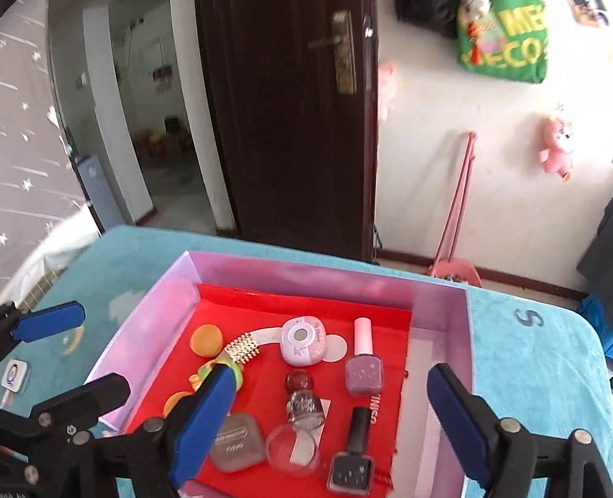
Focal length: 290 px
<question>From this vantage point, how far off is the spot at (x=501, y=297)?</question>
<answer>Approx. 29.6 centimetres</answer>
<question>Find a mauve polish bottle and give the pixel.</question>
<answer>(x=364, y=368)</answer>
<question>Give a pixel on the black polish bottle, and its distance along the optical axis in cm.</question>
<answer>(x=353, y=461), 16.3 centimetres</answer>
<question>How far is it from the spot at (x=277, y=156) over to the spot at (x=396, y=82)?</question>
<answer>Approx. 54.6 centimetres</answer>
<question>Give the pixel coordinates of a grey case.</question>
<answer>(x=237, y=442)</answer>
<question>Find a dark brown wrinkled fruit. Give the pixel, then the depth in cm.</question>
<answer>Not in frame</answer>
